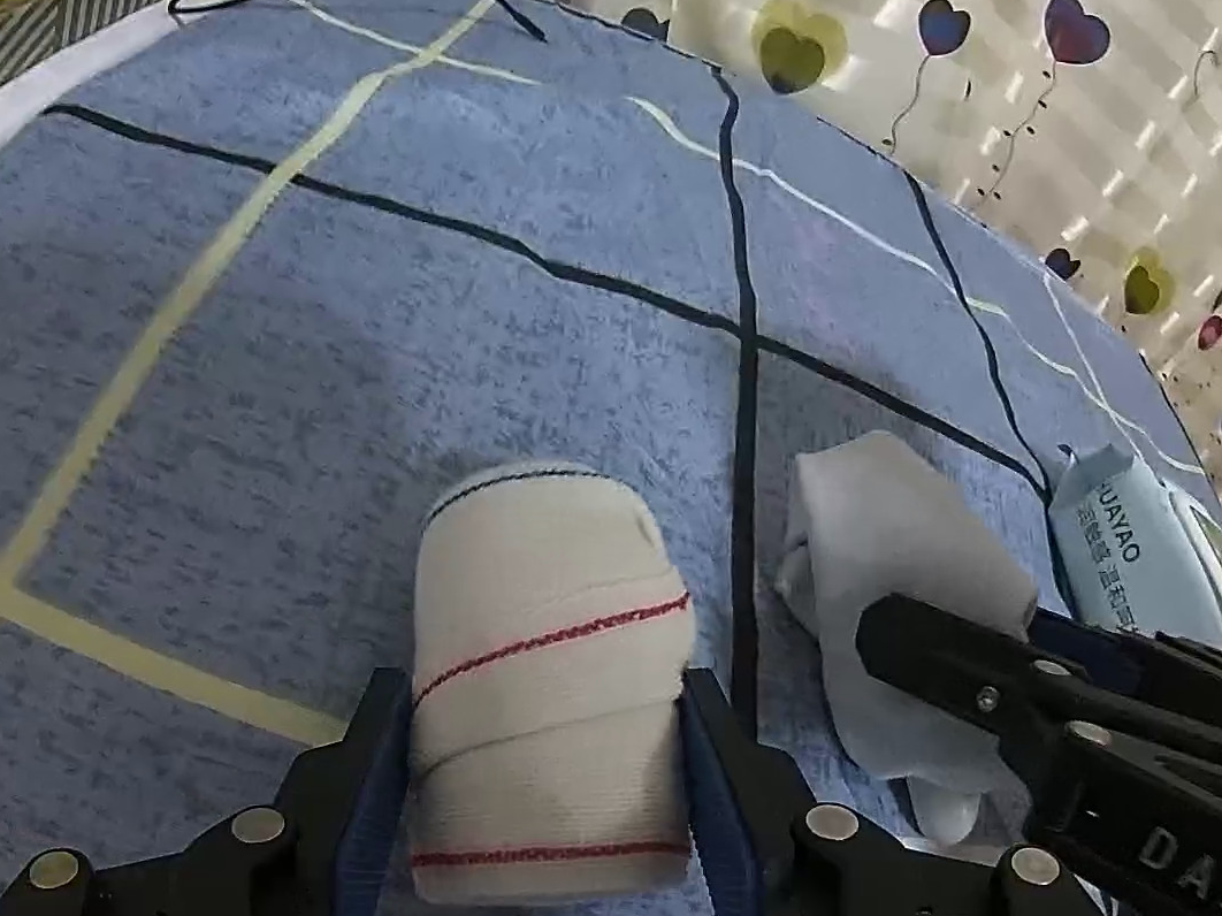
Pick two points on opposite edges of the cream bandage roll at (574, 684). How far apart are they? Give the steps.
Physical span ≈ 4.1 cm
Endpoints: (415, 681), (680, 686)
Span in pixels = √((680 - 415)² + (686 - 681)²) = 265 px
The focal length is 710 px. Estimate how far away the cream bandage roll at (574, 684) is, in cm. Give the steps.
Distance from the camera = focal length · physical span / span in pixels = 710 · 4.1 / 265 = 11.0 cm
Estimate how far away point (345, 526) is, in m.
0.147
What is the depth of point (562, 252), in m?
0.223
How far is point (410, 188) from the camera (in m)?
0.217
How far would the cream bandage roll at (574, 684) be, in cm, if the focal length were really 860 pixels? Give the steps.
Distance from the camera = focal length · physical span / span in pixels = 860 · 4.1 / 265 = 13.3 cm
